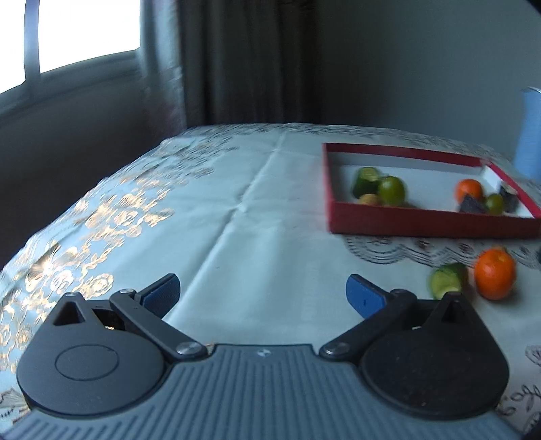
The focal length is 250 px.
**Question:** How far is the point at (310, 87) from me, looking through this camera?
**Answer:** 47.0 in.

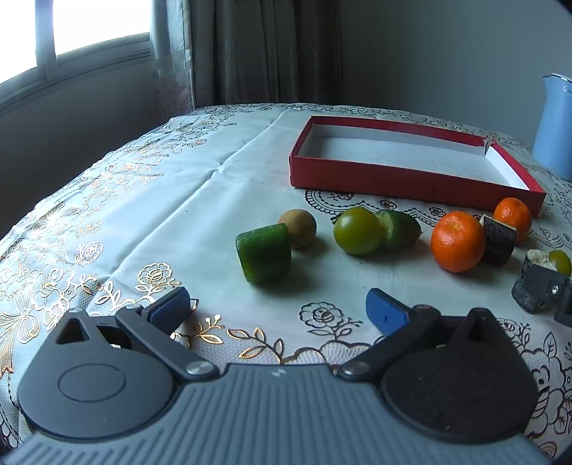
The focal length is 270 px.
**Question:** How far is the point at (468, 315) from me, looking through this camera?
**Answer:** 3.1 in.

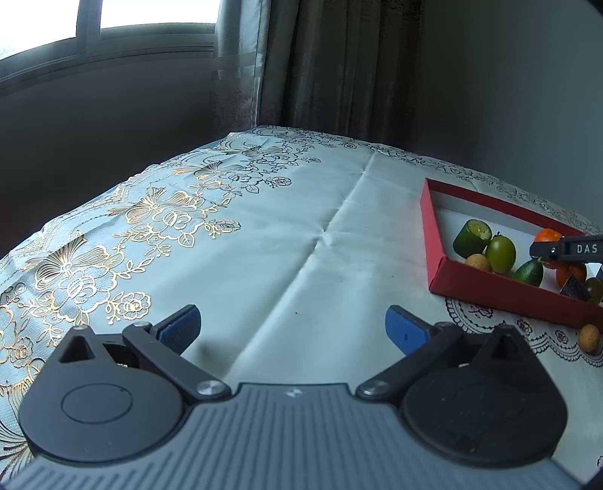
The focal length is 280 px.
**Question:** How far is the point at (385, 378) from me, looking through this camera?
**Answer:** 2.5 in.

